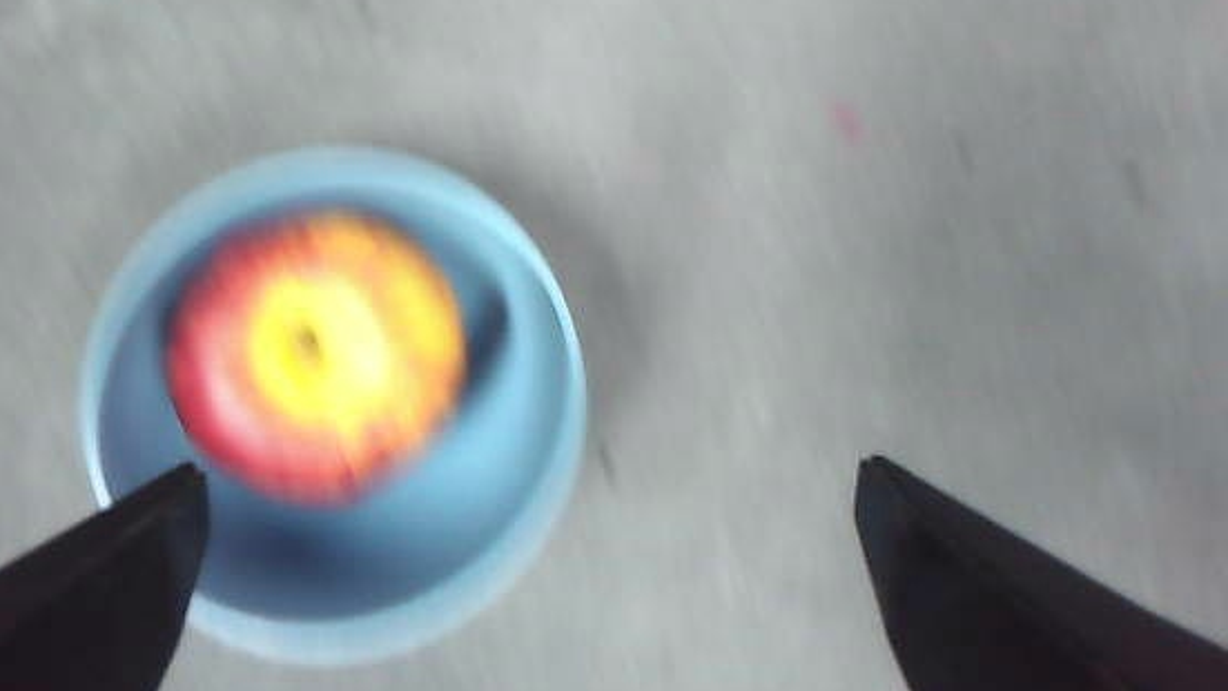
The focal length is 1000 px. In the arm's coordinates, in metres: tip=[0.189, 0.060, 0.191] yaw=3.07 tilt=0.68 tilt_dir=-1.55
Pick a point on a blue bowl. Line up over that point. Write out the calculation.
Blue bowl: at (473, 556)
Where the gripper would land: (573, 533)
Gap right in the image ~ -0.024 m
Gap up in the image ~ -0.007 m
Image right, in the arm's axes = (cos(yaw), sin(yaw)) = (cos(3.07), sin(3.07)) = (-0.997, 0.072)
Image up, in the arm's axes = (-sin(yaw), cos(yaw)) = (-0.072, -0.997)
Move = gap right * image right + gap up * image up = -0.024 * (-0.997, 0.072) + (-0.007) * (-0.072, -0.997) = (0.024, 0.005) m
New position = tip + move = (0.189, 0.060) + (0.024, 0.005) = (0.213, 0.065) m
Length of the move = sqrt(0.024**2 + 0.005**2) = 0.025 m
Lined up to begin with (within 0.02 m)? 0.025 >= 0.02, so no
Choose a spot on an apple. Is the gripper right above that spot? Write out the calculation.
Apple: at (317, 355)
Where the gripper would land: (573, 533)
Gap right in the image ~ -0.058 m
Gap up in the image ~ 0.038 m
Image right, in the arm's axes = (cos(yaw), sin(yaw)) = (cos(3.07), sin(3.07)) = (-0.997, 0.072)
Image up, in the arm's axes = (-sin(yaw), cos(yaw)) = (-0.072, -0.997)
Move = gap right * image right + gap up * image up = -0.058 * (-0.997, 0.072) + 0.038 * (-0.072, -0.997) = (0.055, -0.042) m
New position = tip + move = (0.189, 0.060) + (0.055, -0.042) = (0.244, 0.018) m
Length of the move = sqrt(0.055**2 + (-0.042)**2) = 0.069 m
Lined up (within 0.02 m)? 0.069 >= 0.02, so no
